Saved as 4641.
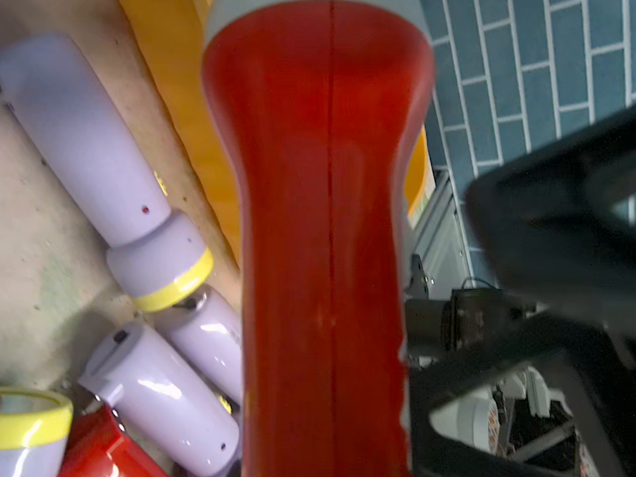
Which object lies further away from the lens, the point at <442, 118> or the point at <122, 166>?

The point at <442, 118>.

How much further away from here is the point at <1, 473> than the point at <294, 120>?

0.076 m.

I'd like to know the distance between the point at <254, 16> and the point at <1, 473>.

0.161 m.

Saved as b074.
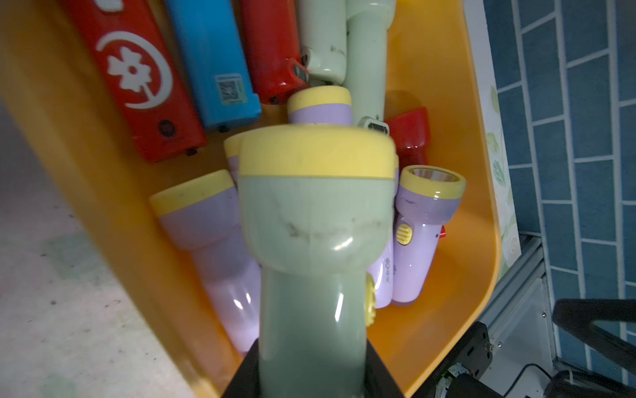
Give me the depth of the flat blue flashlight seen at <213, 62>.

0.125 m.

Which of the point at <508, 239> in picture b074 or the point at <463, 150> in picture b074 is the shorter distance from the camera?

The point at <463, 150> in picture b074.

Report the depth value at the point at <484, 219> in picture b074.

0.202 m.

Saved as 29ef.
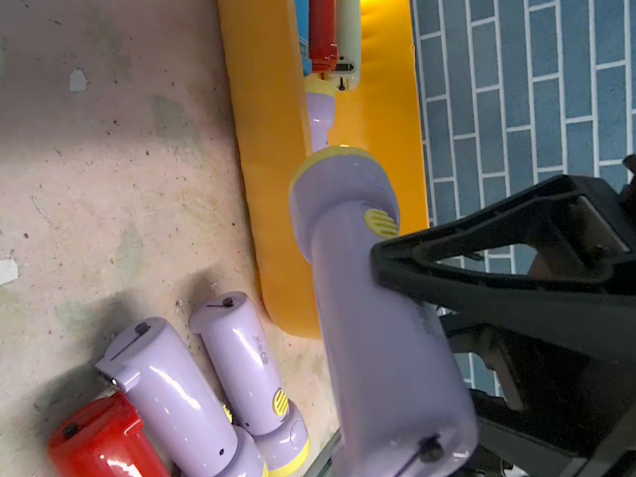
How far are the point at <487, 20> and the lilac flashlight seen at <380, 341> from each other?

0.651 m.

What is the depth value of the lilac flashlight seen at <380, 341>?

0.121 m.

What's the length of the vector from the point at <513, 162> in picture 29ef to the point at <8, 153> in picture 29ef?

0.638 m.

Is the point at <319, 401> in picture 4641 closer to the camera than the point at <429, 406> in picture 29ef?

Yep.

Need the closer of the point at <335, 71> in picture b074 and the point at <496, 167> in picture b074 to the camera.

The point at <335, 71> in picture b074.

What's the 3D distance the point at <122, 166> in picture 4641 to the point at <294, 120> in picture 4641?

0.145 m.

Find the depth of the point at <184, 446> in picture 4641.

0.217 m.

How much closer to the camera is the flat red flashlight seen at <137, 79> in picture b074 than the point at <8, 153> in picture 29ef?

0.091 m.

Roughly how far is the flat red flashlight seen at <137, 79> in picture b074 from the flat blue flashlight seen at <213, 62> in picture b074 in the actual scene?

0.038 m.

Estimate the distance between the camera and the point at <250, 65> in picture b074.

0.136 m.

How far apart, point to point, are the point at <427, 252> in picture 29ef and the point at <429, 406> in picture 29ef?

0.045 m.

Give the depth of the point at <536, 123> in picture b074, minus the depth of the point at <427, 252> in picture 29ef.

0.201 m.

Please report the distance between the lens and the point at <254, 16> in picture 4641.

0.073 m.

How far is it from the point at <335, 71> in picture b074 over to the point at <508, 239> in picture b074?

0.398 m.

